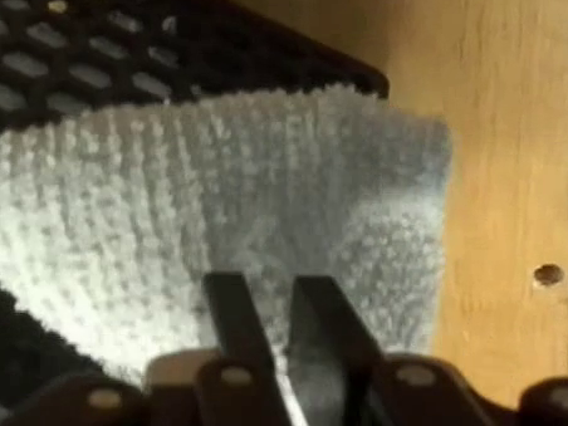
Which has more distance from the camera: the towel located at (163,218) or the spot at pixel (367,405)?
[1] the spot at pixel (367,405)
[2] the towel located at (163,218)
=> 2
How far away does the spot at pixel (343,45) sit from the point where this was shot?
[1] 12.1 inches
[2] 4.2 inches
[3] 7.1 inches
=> 1
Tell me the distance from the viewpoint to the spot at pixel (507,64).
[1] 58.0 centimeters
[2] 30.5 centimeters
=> 2
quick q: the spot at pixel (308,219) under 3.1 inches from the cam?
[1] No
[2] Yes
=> 1
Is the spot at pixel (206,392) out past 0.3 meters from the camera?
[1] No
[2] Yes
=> 1
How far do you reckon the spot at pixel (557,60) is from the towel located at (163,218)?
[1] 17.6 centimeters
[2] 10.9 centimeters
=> 1
